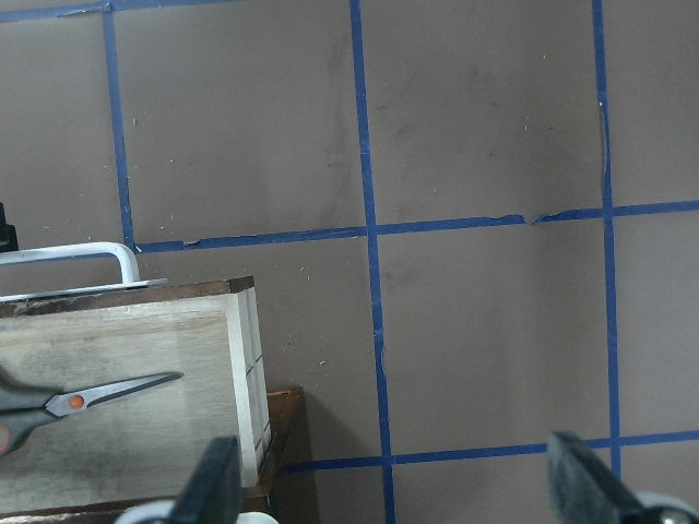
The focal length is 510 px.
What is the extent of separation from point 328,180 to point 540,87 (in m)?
0.226

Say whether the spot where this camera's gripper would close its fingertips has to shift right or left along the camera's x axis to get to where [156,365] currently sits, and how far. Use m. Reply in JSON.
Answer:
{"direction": "left", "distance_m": 0.161}

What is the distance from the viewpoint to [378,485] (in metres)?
0.525

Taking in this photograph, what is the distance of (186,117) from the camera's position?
49.4 cm

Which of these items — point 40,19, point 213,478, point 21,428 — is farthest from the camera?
point 40,19

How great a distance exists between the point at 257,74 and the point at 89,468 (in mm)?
373

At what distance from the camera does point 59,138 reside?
19.49 inches

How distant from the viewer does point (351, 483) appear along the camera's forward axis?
1.720 feet

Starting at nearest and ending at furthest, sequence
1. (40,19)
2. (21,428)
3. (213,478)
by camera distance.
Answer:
1. (213,478)
2. (21,428)
3. (40,19)

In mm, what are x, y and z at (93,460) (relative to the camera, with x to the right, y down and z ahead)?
(-199, 152, 390)

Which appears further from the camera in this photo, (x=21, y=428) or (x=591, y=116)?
(x=591, y=116)

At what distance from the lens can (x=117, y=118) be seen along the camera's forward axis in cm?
49.4

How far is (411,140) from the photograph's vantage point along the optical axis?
1.631 ft

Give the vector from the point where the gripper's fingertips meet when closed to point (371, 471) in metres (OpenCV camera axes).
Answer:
(0.009, 0.157, 0.363)

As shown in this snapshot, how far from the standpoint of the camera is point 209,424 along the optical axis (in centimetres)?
39.0

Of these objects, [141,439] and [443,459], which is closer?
[141,439]

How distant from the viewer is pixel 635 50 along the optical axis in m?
0.492

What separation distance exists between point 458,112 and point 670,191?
22.6cm

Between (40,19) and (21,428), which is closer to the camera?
(21,428)

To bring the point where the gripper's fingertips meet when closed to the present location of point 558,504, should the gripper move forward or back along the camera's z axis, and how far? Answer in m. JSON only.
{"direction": "back", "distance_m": 0.023}

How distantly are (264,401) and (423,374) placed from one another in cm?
18.6

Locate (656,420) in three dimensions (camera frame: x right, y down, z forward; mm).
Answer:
(316, 163, 521)

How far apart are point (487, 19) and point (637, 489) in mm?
503

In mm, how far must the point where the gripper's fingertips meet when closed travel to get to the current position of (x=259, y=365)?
245

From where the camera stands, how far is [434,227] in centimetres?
50.4

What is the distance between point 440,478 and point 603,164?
0.358 m

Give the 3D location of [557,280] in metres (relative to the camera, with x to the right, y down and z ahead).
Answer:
(0.207, 0.017, 0.509)
